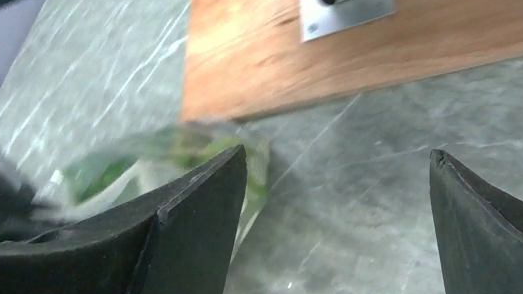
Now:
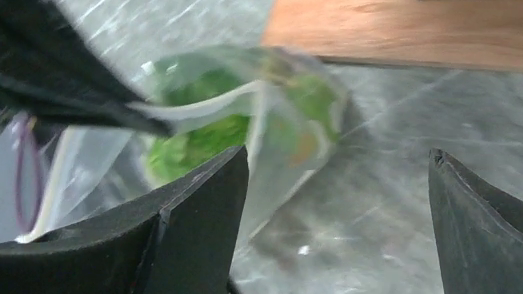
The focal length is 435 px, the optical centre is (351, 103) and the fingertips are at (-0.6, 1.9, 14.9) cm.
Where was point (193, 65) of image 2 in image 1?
[98, 162]
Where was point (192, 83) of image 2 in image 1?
[99, 179]
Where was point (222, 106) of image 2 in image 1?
[120, 194]
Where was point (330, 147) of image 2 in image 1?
[260, 200]
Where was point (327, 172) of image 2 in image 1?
[267, 224]
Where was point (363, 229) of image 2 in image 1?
[311, 268]
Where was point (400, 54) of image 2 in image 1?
[304, 95]
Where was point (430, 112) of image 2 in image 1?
[344, 140]
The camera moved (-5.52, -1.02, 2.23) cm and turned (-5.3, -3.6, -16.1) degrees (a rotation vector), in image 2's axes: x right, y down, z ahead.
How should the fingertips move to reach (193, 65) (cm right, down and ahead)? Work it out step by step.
Match in image 1: (98, 162)
Lens distortion: small
With the camera's turn undone = (98, 162) rotated by (5.3, 3.6, 16.1) degrees = (133, 55)
Disparity in x = 133 − 193 = -60 px
Pixels from centre = 133 − 351 = -218 px
Depth = (focal length × move right − pixels from centre × move ahead) / disparity = (435 × (-5.52) − (-218) × 2.23) / (-60) = (-2401.2 − (-486.14)) / (-60) = -1915.06 / (-60) = 31.9 cm
Right of the camera = (x − centre x) × depth / focal length = (193 − 351) × 31.9 / 435 = -11.6 cm
Down from the camera = (y − centre y) × depth / focal length = (65 − 103) × 31.9 / 435 = -2.8 cm
Offset = (right, down, depth) − fingertips = (-11.6, -2.8, 31.9) − (-0.6, 1.9, 14.9) = (-11.0, -4.7, 17.0) cm
If I closed now, would that point be between the fingertips? no
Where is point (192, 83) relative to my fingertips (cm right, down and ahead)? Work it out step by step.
Match in image 1: (99, 179)
Lens distortion: small
With the camera's turn undone = (99, 179) rotated by (5.3, 3.6, 16.1) degrees = (130, 71)
Disparity in x = 130 − 192 = -62 px
Pixels from centre = 130 − 351 = -221 px
Depth = (focal length × move right − pixels from centre × move ahead) / disparity = (435 × (-5.52) − (-221) × 2.23) / (-62) = (-2401.2 − (-492.83)) / (-62) = -1908.37 / (-62) = 30.8 cm
Right of the camera = (x − centre x) × depth / focal length = (192 − 351) × 30.8 / 435 = -11.3 cm
Down from the camera = (y − centre y) × depth / focal length = (83 − 103) × 30.8 / 435 = -1.4 cm
Offset = (right, down, depth) − fingertips = (-11.3, -1.4, 30.8) − (-0.6, 1.9, 14.9) = (-10.7, -3.3, 15.9) cm
If I closed now, would that point be between the fingertips? no
